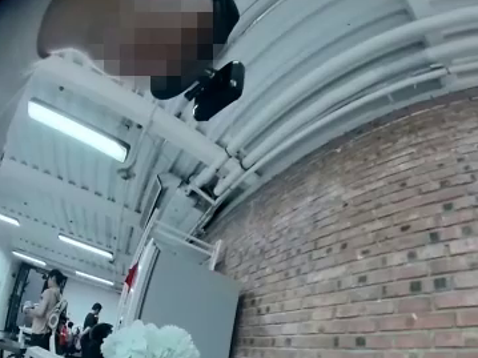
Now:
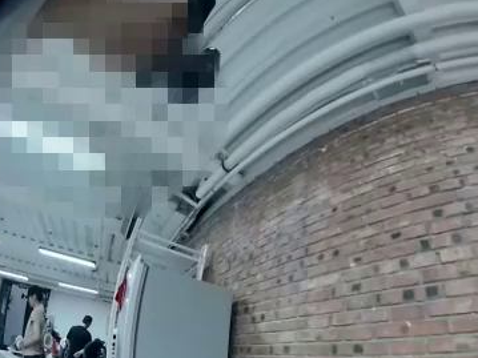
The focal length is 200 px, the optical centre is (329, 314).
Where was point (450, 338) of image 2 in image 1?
[458, 332]
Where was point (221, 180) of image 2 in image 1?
[238, 178]
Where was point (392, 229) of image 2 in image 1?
[401, 222]
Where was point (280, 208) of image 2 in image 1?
[293, 205]
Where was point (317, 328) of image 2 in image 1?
[320, 320]
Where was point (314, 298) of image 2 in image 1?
[320, 290]
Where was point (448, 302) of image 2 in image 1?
[456, 294]
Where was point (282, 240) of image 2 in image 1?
[293, 234]
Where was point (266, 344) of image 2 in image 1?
[269, 336]
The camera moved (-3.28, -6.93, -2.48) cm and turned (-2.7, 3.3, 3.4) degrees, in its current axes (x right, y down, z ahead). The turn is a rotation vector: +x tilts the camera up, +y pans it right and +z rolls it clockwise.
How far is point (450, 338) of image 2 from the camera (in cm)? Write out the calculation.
Match in image 1: (458, 332)
Lens distortion: too large to triangulate
Depth ~ 56.9 cm
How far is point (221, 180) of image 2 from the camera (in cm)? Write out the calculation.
Match in image 1: (238, 178)
Lens distortion: too large to triangulate
Depth ~ 134.9 cm
